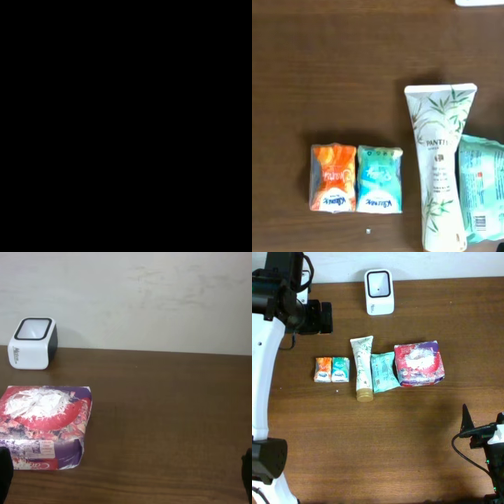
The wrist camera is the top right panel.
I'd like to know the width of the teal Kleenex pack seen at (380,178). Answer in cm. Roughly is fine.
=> It measures about 5cm.
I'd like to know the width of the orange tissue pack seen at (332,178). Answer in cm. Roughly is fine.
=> It measures about 5cm.
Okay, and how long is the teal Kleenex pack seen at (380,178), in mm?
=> I'd say 73mm.
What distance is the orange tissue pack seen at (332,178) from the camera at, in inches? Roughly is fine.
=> Roughly 13in.
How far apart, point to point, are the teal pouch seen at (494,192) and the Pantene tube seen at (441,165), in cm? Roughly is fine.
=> Around 8cm.
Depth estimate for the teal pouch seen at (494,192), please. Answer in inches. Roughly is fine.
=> 13in from the camera.
